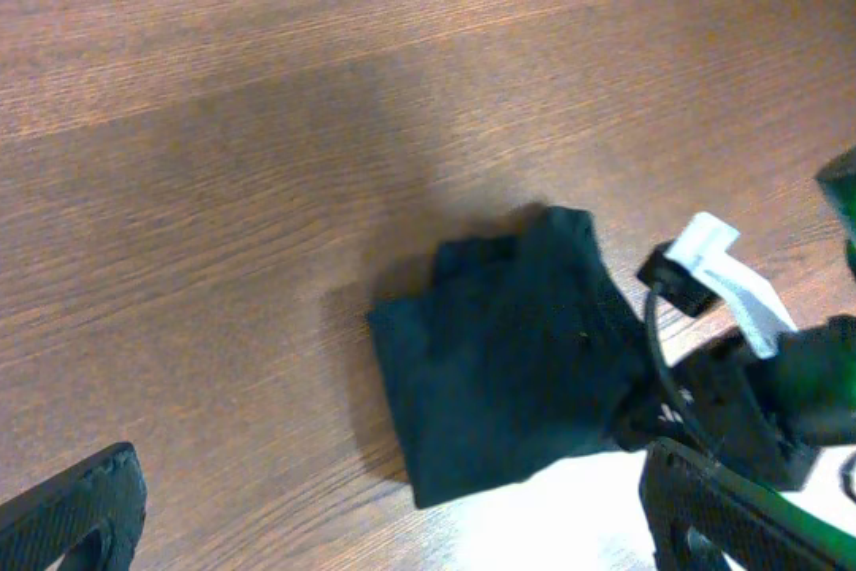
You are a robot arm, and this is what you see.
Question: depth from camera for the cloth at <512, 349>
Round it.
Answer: It's about 34 cm away.

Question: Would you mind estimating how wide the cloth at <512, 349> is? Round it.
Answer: Roughly 17 cm.

